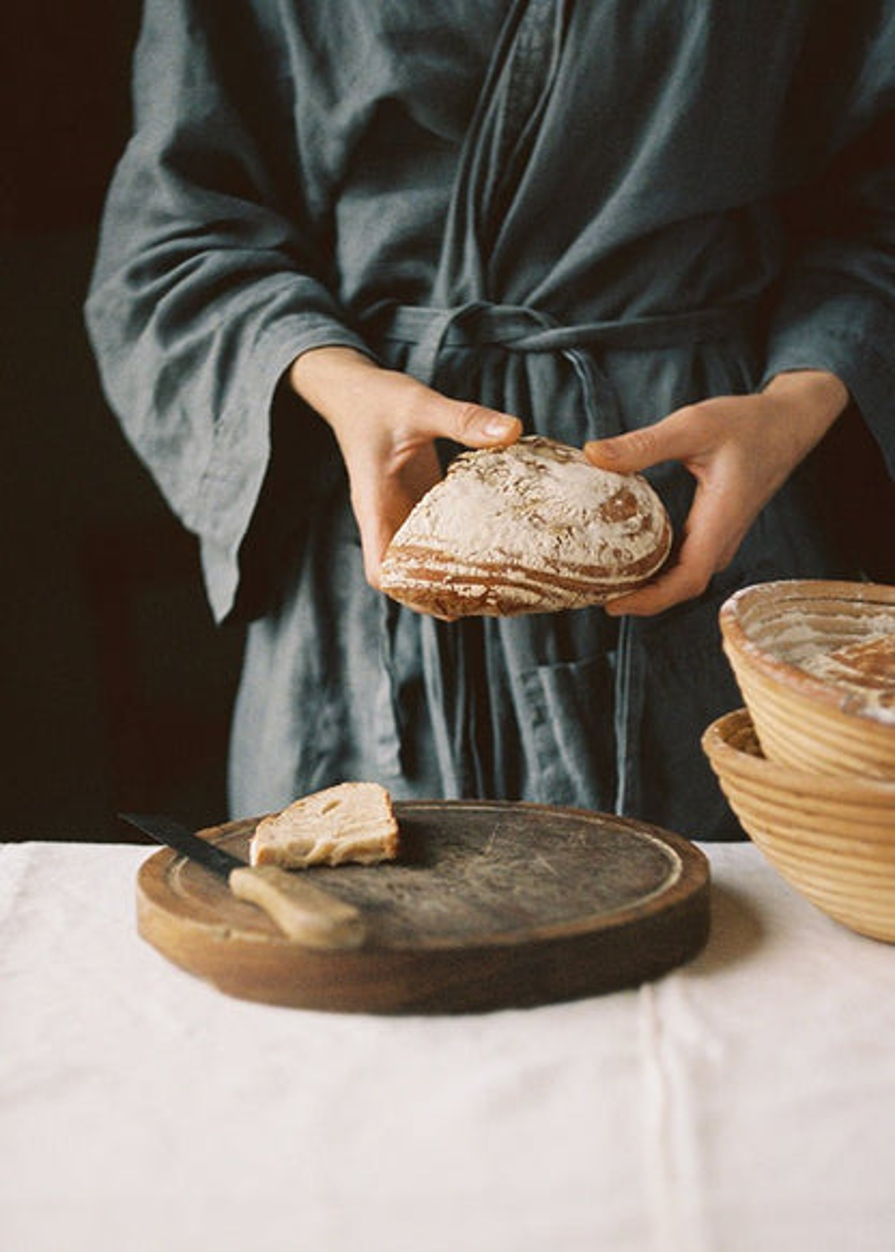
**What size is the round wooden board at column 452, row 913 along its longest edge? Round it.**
Estimated 33 cm.

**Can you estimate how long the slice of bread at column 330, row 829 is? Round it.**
9 cm, roughly.

